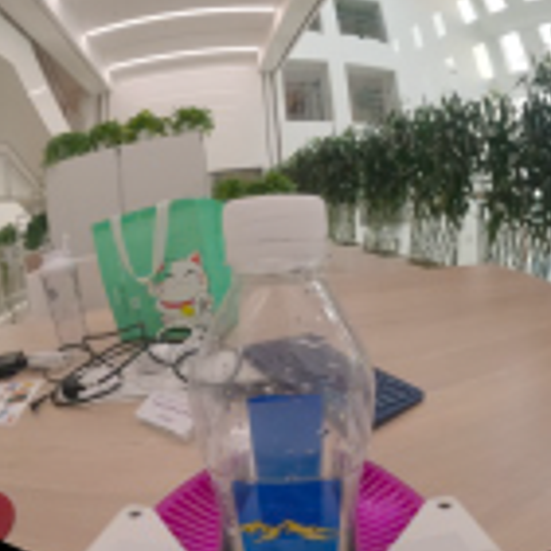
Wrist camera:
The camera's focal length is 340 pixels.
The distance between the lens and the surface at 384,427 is 1.1 feet.
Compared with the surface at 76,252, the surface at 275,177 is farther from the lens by 1.4 feet.
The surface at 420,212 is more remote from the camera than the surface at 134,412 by 8.6 feet.
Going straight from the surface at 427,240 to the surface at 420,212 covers 0.9 feet.
